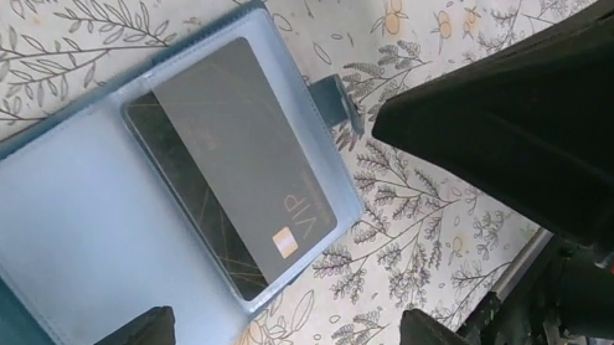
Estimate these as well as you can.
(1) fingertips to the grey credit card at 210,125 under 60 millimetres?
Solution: No.
